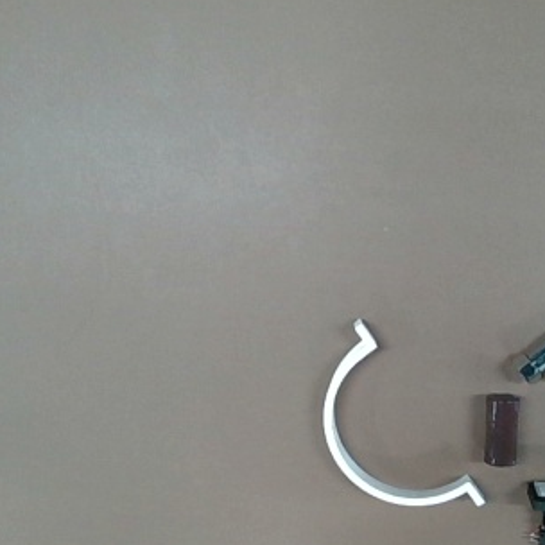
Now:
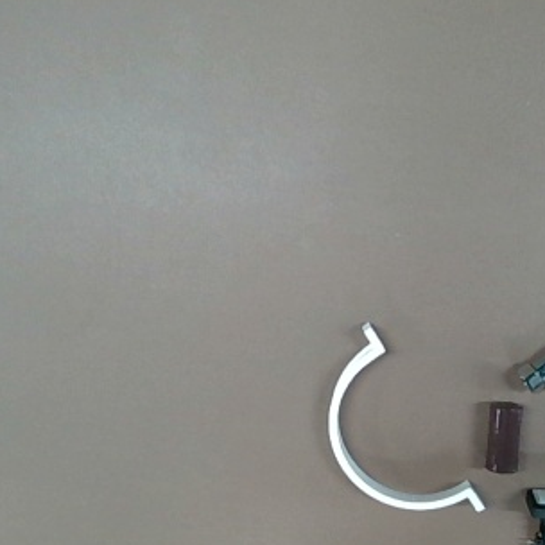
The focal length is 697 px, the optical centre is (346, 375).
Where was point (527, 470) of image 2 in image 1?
[527, 462]
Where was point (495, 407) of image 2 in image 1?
[492, 400]
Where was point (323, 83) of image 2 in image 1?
[304, 79]
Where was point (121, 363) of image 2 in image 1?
[116, 368]
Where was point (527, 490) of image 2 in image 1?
[528, 482]
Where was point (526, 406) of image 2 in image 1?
[523, 397]
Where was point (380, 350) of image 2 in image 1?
[373, 346]
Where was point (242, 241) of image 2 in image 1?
[231, 241]
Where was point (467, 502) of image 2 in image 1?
[466, 497]
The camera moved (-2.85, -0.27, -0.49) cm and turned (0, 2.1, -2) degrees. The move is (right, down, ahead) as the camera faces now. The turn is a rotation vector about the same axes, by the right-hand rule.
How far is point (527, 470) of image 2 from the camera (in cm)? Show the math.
Match in image 1: (527, 462)
Lens distortion: small
Without the rotation = (527, 462) rotated by (0, -2.1, 2) degrees = (497, 467)
Disparity in x = 497 − 527 = -30 px
Pixels from centre = 497 − 346 = 151 px
Depth = (focal length × move right − pixels from centre × move ahead) ÷ disparity = (697 × (-2.85) − 151 × (-0.49)) ÷ (-30) = (-1986.45 − (-73.99)) ÷ (-30) = -1912.46 ÷ (-30) = 63.7 cm
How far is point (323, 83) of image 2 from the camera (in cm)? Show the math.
Match in image 1: (304, 79)
Lens distortion: small
Without the rotation = (304, 79) rotated by (0, -2.1, 2) degrees = (289, 76)
Disparity in x = 289 − 323 = -34 px
Pixels from centre = 289 − 346 = -57 px
Depth = (focal length × move right − pixels from centre × move ahead) ÷ disparity = (697 × (-2.85) − (-57) × (-0.49)) ÷ (-34) = (-1986.45 − 27.93) ÷ (-34) = -2014.38 ÷ (-34) = 59.2 cm
